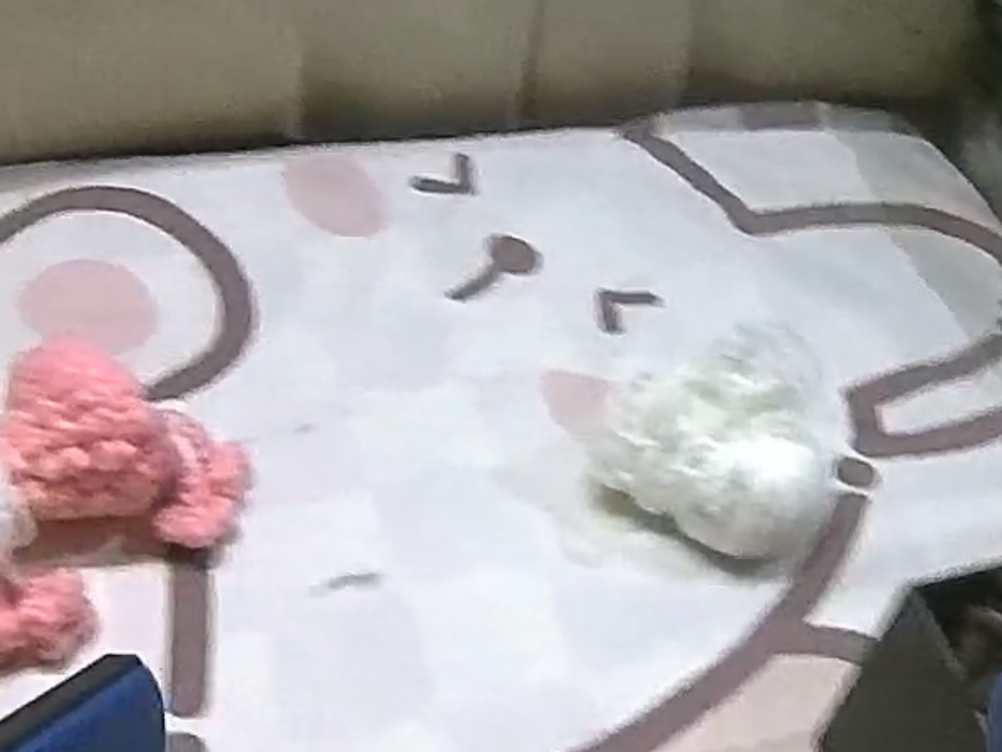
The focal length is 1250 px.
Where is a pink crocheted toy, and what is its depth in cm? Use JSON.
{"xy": [2, 516], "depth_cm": 29.5}
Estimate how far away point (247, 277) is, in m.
0.42
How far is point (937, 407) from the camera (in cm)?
43.3
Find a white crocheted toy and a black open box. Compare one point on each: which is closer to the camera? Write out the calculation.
White crocheted toy: pixel (715, 454), depth ~ 35.4 cm
Black open box: pixel (892, 714), depth ~ 29.1 cm
Comparison: 29.1 < 35.4
Closer: black open box
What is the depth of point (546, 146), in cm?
48.6
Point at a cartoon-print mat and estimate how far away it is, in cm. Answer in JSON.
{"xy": [413, 663], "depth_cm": 32.7}
